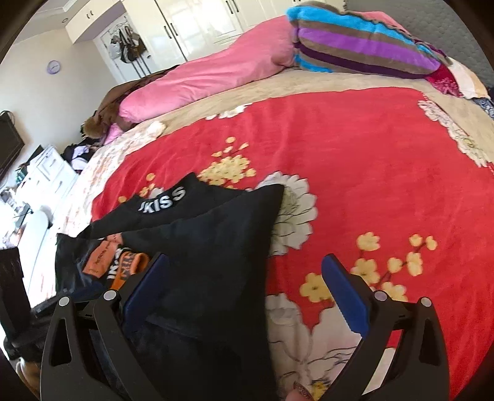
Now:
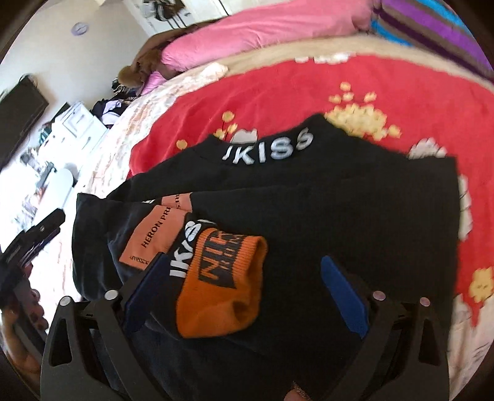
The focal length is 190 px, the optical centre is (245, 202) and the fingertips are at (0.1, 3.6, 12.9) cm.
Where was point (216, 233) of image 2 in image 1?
[128, 253]
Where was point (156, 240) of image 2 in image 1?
[102, 260]
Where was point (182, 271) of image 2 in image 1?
[113, 275]
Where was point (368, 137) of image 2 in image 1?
[228, 182]
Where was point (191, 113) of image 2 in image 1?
[129, 175]
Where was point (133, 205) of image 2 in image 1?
[92, 241]
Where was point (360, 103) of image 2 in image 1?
[233, 153]
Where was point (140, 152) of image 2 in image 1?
[98, 205]
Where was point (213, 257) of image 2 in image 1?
[125, 266]
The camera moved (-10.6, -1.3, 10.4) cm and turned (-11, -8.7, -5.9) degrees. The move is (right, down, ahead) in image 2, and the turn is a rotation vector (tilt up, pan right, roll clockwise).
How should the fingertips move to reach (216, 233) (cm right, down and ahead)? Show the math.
Match in image 1: (128, 253)
Lens distortion: too large to triangulate
Estimated depth ~ 14.2 cm
Right of the camera = (x - centre x) * depth / focal length = (216 - 245) * 14.2 / 190 = -2.2 cm
Down from the camera = (y - centre y) * depth / focal length = (233 - 202) * 14.2 / 190 = 2.3 cm
From the fingertips = (right, down, depth) - fingertips = (-2.2, 2.3, 14.2) - (0.1, 3.6, 12.9) = (-2.3, -1.3, 1.3) cm
Between the fingers? no
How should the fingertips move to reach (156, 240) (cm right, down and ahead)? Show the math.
Match in image 1: (102, 260)
Lens distortion: too large to triangulate
Estimated depth ~ 15.6 cm
Right of the camera ~ -8.0 cm
Down from the camera ~ 3.4 cm
From the fingertips = (right, down, depth) - fingertips = (-8.0, 3.4, 15.6) - (0.1, 3.6, 12.9) = (-8.1, -0.2, 2.7) cm
Between the fingers? no
